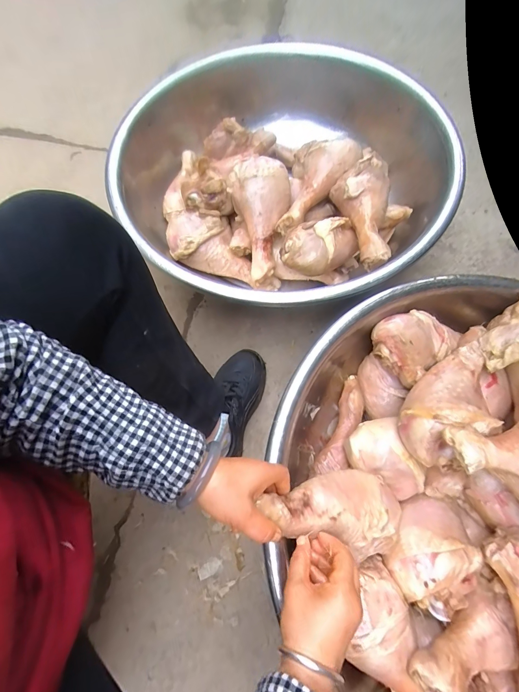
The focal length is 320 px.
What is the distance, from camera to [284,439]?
42.3 cm

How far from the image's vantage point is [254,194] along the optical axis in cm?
64.7

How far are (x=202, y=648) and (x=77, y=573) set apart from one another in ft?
0.977

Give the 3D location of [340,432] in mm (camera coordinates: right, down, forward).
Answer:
(144, 154, 563)

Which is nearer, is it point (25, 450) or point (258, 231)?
point (25, 450)

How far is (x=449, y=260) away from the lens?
0.789 m

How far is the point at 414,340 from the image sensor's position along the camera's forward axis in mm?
505

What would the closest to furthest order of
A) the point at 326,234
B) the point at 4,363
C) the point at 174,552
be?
1. the point at 4,363
2. the point at 174,552
3. the point at 326,234

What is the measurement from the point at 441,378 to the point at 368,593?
31.0 centimetres

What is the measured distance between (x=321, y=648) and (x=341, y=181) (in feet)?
2.363

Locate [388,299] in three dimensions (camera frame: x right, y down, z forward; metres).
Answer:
(0.211, -0.076, 0.515)

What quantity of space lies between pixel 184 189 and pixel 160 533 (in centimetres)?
69.5

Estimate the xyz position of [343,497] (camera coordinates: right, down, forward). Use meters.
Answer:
(0.108, 0.193, 0.402)

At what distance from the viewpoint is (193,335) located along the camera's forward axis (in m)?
0.704

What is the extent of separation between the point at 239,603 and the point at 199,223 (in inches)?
28.19

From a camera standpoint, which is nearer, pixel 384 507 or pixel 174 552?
pixel 384 507

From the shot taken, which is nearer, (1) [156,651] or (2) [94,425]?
(2) [94,425]

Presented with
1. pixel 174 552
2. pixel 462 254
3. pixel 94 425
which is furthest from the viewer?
pixel 462 254

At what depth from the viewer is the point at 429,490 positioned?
0.483m

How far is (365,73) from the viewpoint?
77.4cm

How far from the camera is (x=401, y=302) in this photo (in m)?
0.526

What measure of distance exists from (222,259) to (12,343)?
504 mm

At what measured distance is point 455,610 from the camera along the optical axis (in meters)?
0.428
